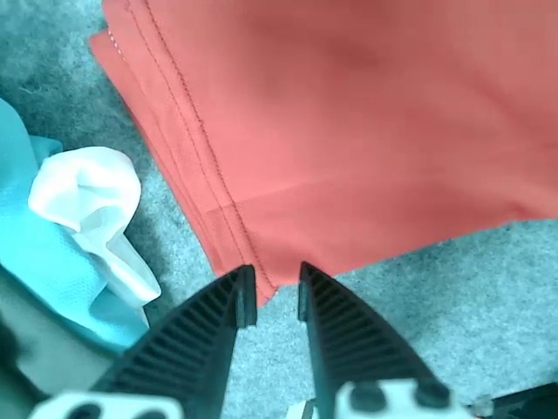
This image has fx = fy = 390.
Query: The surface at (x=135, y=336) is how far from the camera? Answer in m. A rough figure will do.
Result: around 0.18 meters
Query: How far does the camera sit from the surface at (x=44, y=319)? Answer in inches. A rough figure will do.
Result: around 6 inches
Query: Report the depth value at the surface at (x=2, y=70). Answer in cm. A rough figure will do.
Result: around 17 centimeters
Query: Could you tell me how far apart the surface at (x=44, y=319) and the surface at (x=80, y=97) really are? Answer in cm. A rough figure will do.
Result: around 10 centimeters
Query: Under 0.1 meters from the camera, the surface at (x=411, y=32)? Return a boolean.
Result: false
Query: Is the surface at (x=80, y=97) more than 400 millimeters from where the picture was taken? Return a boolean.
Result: false
